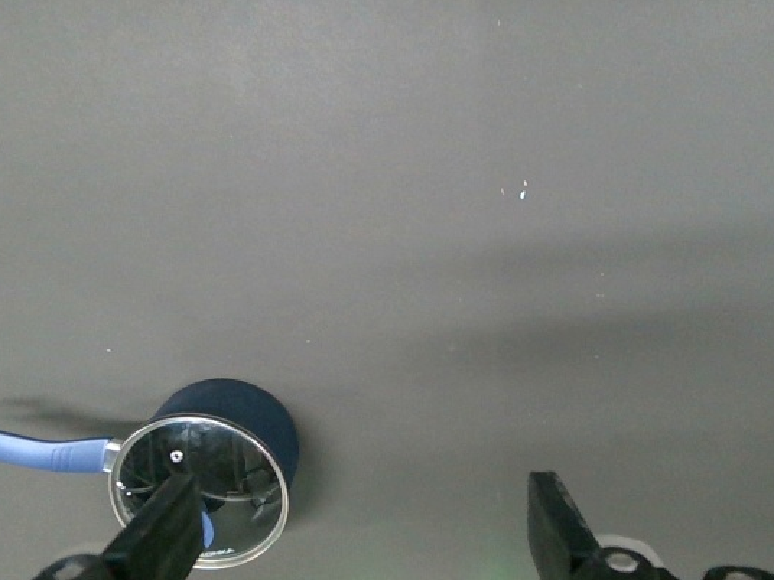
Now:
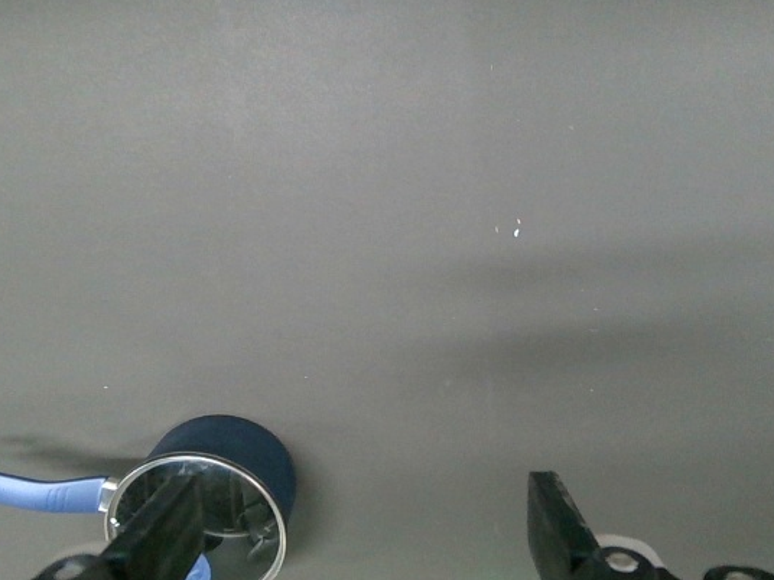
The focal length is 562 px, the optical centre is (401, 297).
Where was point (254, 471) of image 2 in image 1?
[257, 433]
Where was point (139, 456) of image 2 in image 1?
[143, 418]
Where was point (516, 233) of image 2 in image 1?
[522, 195]
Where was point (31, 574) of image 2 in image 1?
[38, 535]
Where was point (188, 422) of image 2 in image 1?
[191, 385]
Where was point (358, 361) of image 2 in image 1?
[361, 325]
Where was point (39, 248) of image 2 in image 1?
[40, 209]
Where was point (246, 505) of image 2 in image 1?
[248, 471]
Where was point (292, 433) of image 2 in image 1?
[295, 397]
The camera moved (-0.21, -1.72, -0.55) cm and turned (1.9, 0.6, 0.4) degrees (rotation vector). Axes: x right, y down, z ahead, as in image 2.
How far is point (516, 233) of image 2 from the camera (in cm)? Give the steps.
In image 1: (522, 195)
Lens distortion: small
Without the rotation = (522, 195) rotated by (-1.9, -0.6, -0.4) degrees = (515, 214)
Parallax in y = 214 − 233 = -19 px
Pixels from centre = 214 − 297 = -83 px
Depth = (focal length × move down − pixels from centre × move ahead) ÷ parallax = (562 × (-1.72) − (-83) × (-0.55)) ÷ (-19) = (-966.64 − 45.65) ÷ (-19) = -1012.29 ÷ (-19) = 53.3 cm
